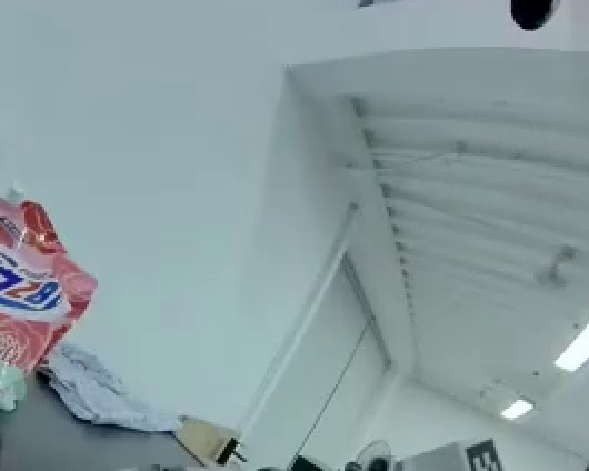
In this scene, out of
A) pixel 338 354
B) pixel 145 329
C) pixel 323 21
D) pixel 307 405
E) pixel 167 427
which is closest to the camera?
pixel 167 427

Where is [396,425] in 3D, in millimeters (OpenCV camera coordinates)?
(1675, 2681, 4724)

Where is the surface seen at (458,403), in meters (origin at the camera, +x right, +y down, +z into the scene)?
(2.592, 2.316, 4.800)

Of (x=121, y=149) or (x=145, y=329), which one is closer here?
(x=121, y=149)

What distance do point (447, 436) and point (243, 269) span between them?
4.70 m

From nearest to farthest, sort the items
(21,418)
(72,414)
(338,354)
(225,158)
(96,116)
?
(21,418), (72,414), (96,116), (225,158), (338,354)

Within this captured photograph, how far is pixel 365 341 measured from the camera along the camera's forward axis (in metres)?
3.69

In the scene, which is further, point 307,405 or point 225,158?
point 307,405

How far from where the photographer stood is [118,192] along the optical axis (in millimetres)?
1004

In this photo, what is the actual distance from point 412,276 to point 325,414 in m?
1.57

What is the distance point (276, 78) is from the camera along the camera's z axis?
1.64 m

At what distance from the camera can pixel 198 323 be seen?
1.38 metres

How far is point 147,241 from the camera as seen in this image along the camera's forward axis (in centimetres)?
111.8

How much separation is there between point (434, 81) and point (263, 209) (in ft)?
3.10

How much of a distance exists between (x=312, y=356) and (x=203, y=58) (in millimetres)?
2203

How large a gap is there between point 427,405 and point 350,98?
14.992 ft

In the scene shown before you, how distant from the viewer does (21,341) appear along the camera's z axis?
275 millimetres

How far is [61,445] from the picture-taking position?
0.879 feet

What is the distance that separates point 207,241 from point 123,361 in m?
0.60

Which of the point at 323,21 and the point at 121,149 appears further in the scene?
the point at 323,21

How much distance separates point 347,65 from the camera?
1.60 metres

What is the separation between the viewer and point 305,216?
199.1 centimetres

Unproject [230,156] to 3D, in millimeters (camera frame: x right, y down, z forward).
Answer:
(-256, -337, 1421)
